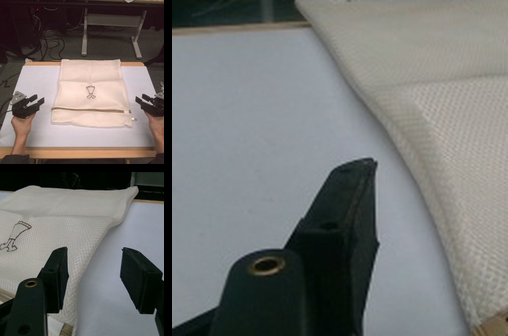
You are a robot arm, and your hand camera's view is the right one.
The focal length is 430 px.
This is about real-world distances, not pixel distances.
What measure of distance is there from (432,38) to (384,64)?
66 mm

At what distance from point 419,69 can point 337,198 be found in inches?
10.53

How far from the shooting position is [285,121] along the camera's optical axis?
0.29 m

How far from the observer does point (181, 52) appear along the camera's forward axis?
0.34 metres

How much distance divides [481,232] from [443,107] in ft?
0.31

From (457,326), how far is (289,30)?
0.900 feet

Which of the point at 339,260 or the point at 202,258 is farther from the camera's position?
the point at 202,258

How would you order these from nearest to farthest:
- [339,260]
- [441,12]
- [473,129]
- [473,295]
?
1. [339,260]
2. [473,295]
3. [473,129]
4. [441,12]

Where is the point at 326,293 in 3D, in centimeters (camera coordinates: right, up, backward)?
(-0.2, -2.3, -8.0)

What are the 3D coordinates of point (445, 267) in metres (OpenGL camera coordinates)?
(0.055, -0.052, -0.217)

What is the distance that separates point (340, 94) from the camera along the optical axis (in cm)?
31.6

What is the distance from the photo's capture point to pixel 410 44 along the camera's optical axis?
361 mm

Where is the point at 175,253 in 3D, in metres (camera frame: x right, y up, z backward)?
(-0.079, -0.042, -0.227)

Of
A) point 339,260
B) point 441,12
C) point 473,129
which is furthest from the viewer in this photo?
point 441,12

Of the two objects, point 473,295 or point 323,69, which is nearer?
point 473,295

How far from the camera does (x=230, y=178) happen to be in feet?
0.85

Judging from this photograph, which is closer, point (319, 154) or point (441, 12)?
point (319, 154)

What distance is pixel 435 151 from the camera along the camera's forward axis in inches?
9.73

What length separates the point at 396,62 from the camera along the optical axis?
0.34m

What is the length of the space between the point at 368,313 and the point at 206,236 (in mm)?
92

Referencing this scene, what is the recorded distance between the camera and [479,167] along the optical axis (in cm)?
25.3

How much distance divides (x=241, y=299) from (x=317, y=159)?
0.671ft

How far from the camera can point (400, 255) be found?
222 millimetres
